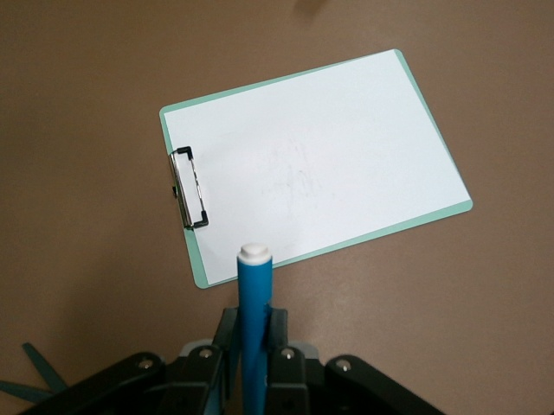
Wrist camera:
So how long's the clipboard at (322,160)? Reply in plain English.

I'd put the clipboard at (322,160) at 12.2in.

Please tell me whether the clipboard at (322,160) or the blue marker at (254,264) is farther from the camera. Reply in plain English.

The clipboard lies farther out.

